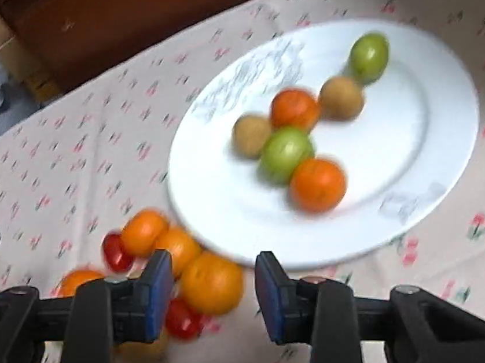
If a horizontal line swept up the image from its bottom edge, which would it touch first, the orange fruit at [319, 181] or the brown fruit at [342, 95]?
The orange fruit.

Set down on a tray, which would leave less free space on it, the brown fruit at [342, 95] or the white plate at [406, 149]?
The white plate.

When sorting by increasing size, is it an error if the white plate at [406, 149] comes earlier than the orange fruit at [319, 181]?
Yes.

